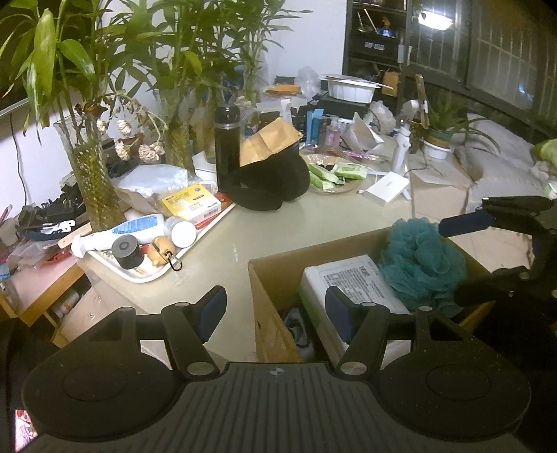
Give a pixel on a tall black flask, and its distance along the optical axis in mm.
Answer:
(227,143), 568 mm

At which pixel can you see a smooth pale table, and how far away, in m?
[223,251], 0.498 m

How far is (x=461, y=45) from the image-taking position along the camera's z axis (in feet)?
4.31

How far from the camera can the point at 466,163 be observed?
4.600 ft

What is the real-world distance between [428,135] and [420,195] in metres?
0.54

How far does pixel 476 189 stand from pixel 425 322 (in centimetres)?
153.6

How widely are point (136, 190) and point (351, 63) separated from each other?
1441 millimetres

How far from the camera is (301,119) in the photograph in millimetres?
913

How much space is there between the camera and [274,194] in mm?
601

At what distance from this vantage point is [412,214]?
2.113 feet

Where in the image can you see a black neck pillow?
(275, 181)

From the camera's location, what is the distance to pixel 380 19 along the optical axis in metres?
1.05

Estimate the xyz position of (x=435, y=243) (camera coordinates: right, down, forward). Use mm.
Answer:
(163, 12, 229)

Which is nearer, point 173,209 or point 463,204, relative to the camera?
point 173,209

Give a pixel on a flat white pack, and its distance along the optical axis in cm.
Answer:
(352, 279), 24.9 cm

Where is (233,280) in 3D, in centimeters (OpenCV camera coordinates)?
(-7.4, 8.5, 44.3)

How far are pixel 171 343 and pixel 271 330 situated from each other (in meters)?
0.15

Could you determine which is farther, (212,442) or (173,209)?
(173,209)

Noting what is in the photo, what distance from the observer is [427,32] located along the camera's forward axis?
1402 mm

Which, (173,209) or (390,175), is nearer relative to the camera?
(173,209)

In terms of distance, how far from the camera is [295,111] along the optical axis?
88.2 cm
